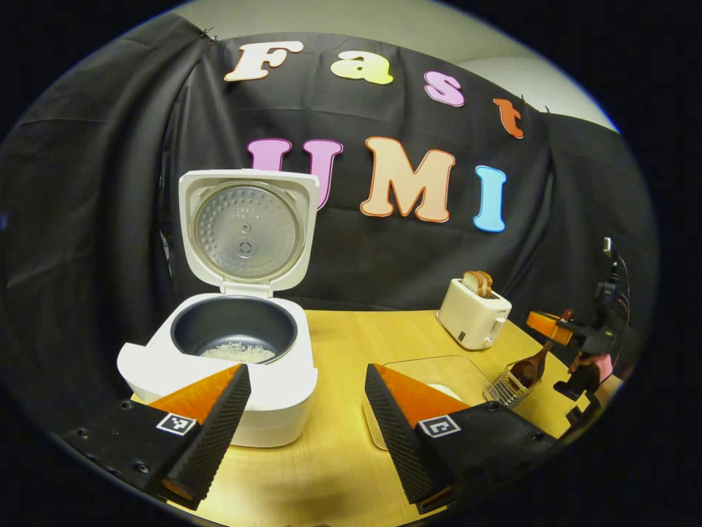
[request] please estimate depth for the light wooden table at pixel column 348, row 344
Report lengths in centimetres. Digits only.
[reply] 57.2
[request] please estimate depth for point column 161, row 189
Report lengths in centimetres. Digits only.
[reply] 52.3
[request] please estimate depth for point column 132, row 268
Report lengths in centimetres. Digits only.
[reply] 46.4
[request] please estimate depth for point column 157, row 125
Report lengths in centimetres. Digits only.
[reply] 40.8
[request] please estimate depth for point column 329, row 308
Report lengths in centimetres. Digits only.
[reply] 88.8
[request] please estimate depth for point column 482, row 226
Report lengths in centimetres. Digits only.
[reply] 85.4
